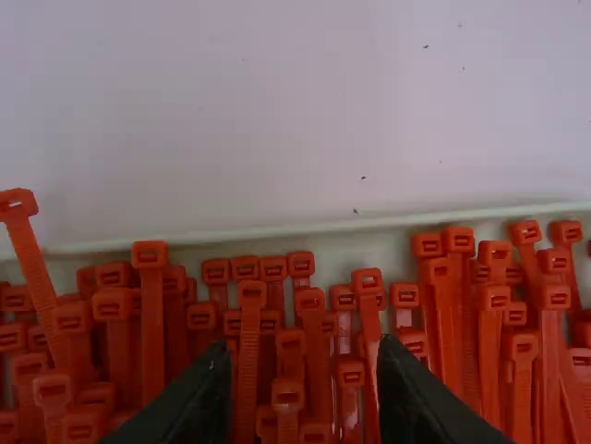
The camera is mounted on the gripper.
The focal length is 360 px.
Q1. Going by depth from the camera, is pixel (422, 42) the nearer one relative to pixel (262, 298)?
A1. no

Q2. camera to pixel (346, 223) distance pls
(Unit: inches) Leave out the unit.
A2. 4.9

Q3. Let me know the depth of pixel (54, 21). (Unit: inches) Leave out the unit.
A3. 5.1

